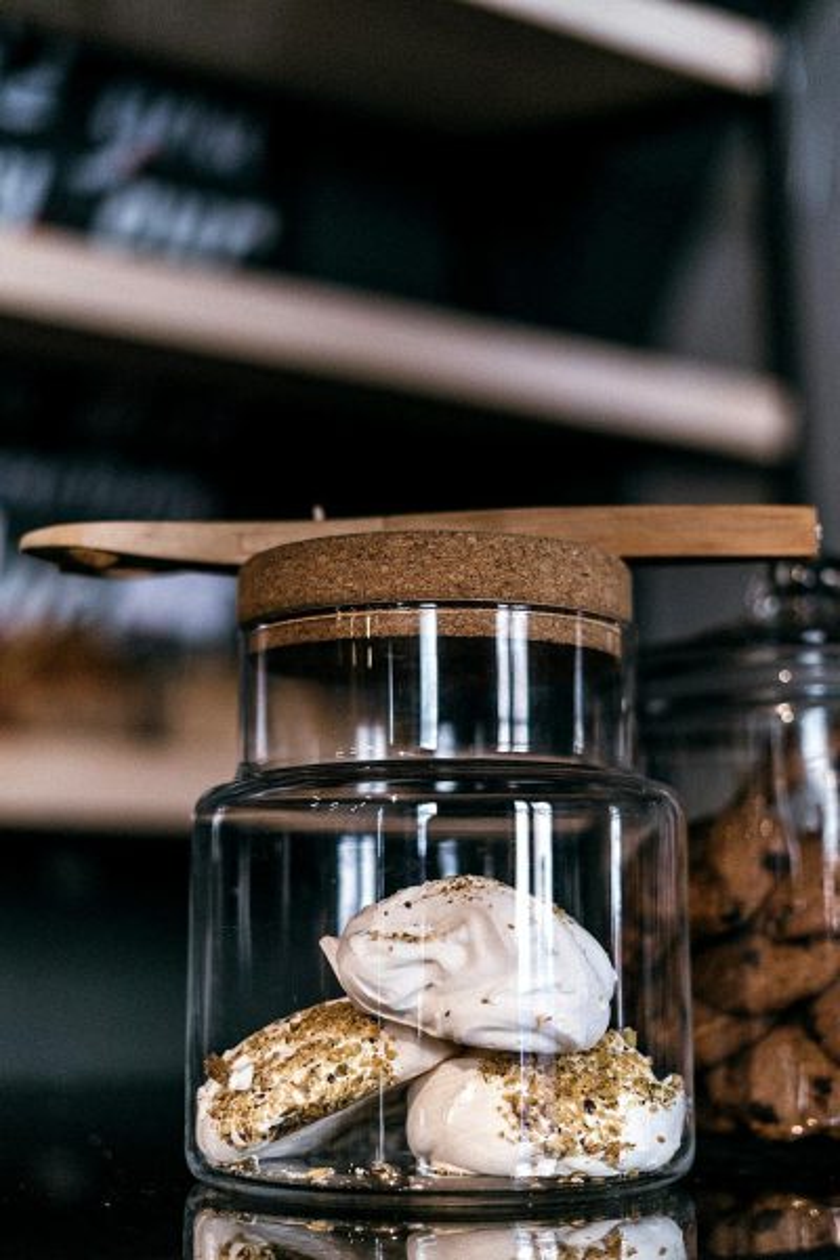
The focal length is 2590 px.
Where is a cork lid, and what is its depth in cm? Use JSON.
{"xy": [433, 572], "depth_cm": 79.4}
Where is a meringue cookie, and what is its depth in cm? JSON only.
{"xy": [477, 967], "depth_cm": 75.6}
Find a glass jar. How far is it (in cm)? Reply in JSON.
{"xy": [439, 885], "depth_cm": 77.9}
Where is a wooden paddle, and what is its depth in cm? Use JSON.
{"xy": [557, 523], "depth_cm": 87.9}
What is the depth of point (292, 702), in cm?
83.2
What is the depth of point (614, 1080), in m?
0.772
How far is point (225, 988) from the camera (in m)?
0.832
